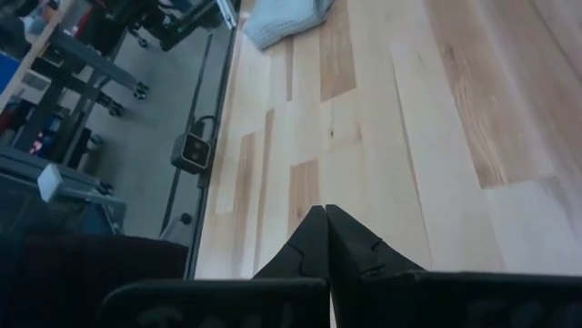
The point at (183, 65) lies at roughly 3.04 metres from the camera.
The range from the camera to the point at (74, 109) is 3.27 metres.
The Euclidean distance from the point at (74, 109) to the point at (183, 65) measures 1.40 metres.
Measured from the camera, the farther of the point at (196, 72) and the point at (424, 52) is the point at (196, 72).
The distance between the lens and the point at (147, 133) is 2.85 metres.
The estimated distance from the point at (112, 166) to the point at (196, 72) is 1.34 metres.
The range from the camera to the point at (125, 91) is 3.76 metres.
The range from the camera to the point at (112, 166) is 3.03 metres.
